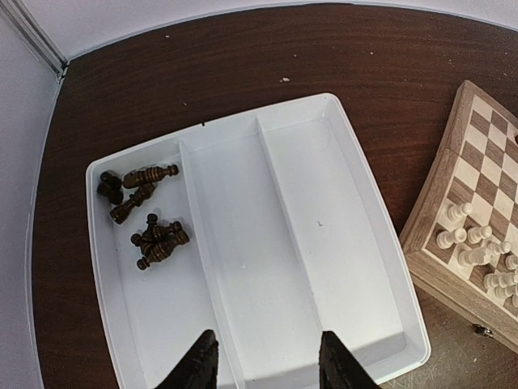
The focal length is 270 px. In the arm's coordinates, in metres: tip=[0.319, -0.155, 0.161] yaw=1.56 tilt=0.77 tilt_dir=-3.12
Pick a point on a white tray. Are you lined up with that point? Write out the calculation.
White tray: at (292, 257)
Spot straight below the gripper: (274, 316)
Gap right in the image ≈ 0.016 m
Gap up in the image ≈ 0.054 m
Image right, in the arm's axes = (cos(yaw), sin(yaw)) = (cos(1.56), sin(1.56)) = (0.011, 1.000)
Image up, in the arm's axes = (-sin(yaw), cos(yaw)) = (-1.000, 0.011)
Move = gap right × image right + gap up × image up = 0.016 × (0.011, 1.000) + 0.054 × (-1.000, 0.011) = (-0.054, 0.017) m
Target = tip + move = (0.319, -0.155) + (-0.054, 0.017) = (0.265, -0.138) m
Length of the move = √((-0.054)² + 0.017²) = 0.057 m
Lined up (within 0.02 m)? 0.057 ≥ 0.02, so no
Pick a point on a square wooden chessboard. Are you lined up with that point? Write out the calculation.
Square wooden chessboard: at (473, 170)
Spot straight below the gripper: (274, 316)
Gap right in the image ≈ 0.224 m
Gap up in the image ≈ 0.134 m
Image right, in the arm's axes = (cos(yaw), sin(yaw)) = (cos(1.56), sin(1.56)) = (0.011, 1.000)
Image up, in the arm's axes = (-sin(yaw), cos(yaw)) = (-1.000, 0.011)
Move = gap right × image right + gap up × image up = 0.224 × (0.011, 1.000) + 0.134 × (-1.000, 0.011) = (-0.132, 0.225) m
Target = tip + move = (0.319, -0.155) + (-0.132, 0.225) = (0.187, 0.070) m
Length of the move = √((-0.132)² + 0.225²) = 0.261 m
Lined up (within 0.02 m)? 0.261 ≥ 0.02, so no
